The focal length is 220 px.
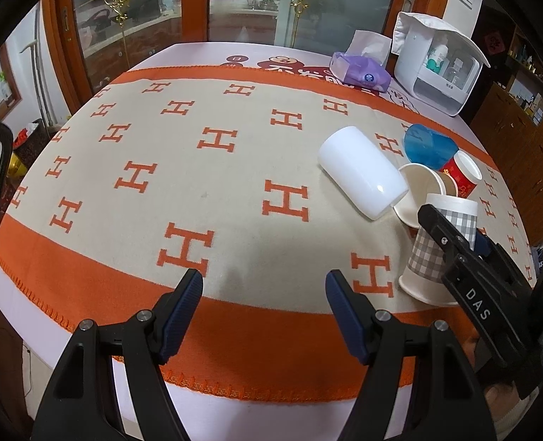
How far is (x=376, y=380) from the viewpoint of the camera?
1.80 inches

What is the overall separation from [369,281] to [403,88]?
0.671 metres

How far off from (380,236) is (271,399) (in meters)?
0.188

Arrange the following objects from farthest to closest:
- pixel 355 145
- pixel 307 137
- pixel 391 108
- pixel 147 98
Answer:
pixel 391 108, pixel 147 98, pixel 307 137, pixel 355 145

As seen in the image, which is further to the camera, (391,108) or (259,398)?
(391,108)

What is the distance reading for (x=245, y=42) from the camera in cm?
57.5

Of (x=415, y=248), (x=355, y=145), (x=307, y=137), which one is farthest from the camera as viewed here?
(x=307, y=137)

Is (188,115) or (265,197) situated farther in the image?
(188,115)

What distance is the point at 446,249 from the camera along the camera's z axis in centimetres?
12.4

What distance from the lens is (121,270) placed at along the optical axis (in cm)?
15.9

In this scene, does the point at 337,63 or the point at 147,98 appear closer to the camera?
the point at 147,98

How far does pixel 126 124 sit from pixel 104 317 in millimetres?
278

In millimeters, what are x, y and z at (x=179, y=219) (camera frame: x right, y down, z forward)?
(-86, 0, 193)

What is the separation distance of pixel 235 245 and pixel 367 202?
12.8 cm

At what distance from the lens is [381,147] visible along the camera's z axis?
29.6 cm

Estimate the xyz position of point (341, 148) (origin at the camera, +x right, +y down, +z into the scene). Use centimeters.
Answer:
(7.0, -7.1, 20.1)

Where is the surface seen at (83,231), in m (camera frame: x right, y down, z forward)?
(-0.202, 0.014, 0.169)

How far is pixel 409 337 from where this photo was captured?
0.214ft

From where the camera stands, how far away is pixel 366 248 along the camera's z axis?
0.663 feet

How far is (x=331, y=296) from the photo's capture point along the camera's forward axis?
0.109 meters

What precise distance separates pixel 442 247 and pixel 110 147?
0.391 metres

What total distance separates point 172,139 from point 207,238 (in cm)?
15.3

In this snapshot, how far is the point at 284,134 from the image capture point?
10.82 inches
